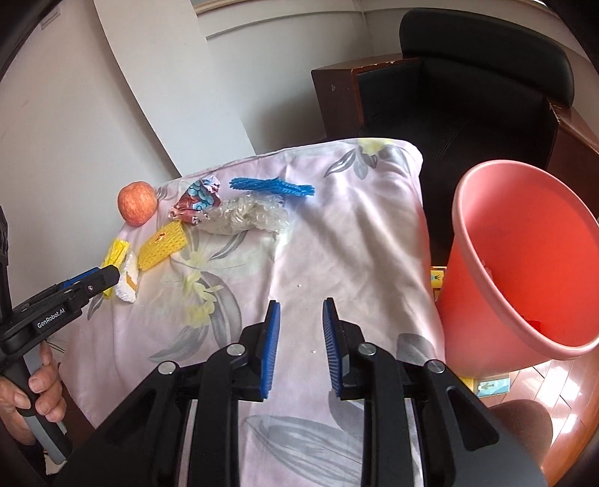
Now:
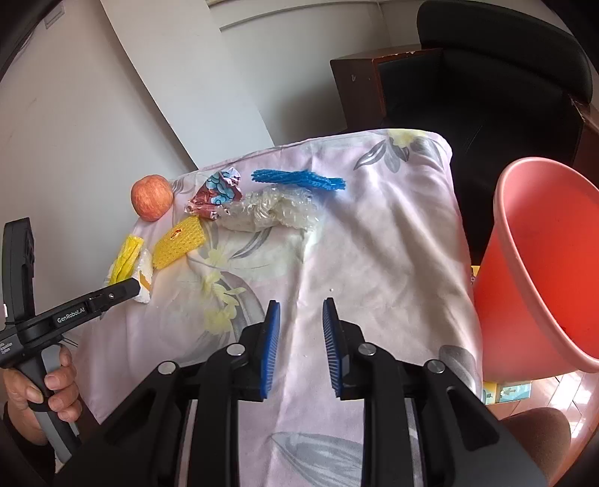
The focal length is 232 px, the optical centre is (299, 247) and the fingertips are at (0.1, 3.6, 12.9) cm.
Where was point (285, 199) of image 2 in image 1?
[258, 204]
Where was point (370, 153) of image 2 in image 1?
[340, 161]
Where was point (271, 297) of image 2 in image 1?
[245, 293]
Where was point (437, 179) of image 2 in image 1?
[401, 184]
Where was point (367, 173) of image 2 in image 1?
[335, 180]
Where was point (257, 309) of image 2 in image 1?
[232, 304]
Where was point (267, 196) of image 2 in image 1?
[243, 202]
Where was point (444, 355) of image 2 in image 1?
[402, 343]
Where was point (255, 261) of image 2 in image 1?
[231, 261]
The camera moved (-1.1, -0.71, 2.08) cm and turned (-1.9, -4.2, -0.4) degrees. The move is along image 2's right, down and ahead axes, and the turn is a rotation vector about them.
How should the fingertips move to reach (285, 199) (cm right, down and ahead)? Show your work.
Match in image 1: (258, 204)
Lens distortion: small
With the camera's turn undone = (258, 204) rotated by (1.9, 4.2, 0.4) degrees = (275, 196)
Shift in x = 275 − 285 = -10 px
Pixels from centre = 275 − 299 = -24 px
Depth = (focal length × move right − pixels from centre × move ahead) ÷ shift = (232 × (-1.1) − (-24) × 2.08) ÷ (-10) = (-255.2 − (-49.92)) ÷ (-10) = -205.28 ÷ (-10) = 20.5 cm
Right of the camera = (x − centre x) × depth ÷ focal length = (285 − 299) × 20.5 ÷ 232 = -1.2 cm
Down from the camera = (y − centre y) × depth ÷ focal length = (199 − 247) × 20.5 ÷ 232 = -4.2 cm
From the fingertips = (right, down, depth) − fingertips = (-1.2, -4.2, 20.5) − (0.1, 3.6, 12.9) = (-1.3, -7.8, 7.6) cm
Would the fingertips close on that exact spot? no
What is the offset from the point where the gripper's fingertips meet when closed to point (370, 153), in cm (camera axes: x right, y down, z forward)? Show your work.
Match in image 1: (340, 161)
Lens distortion: too large to triangulate
Estimated depth ≈ 25.7 cm
Right of the camera ≈ 8.7 cm
Down from the camera ≈ -11.4 cm
From the fingertips = (right, down, depth) − fingertips = (8.7, -11.4, 25.7) − (0.1, 3.6, 12.9) = (8.6, -15.0, 12.8) cm
Would the fingertips close on that exact spot? no
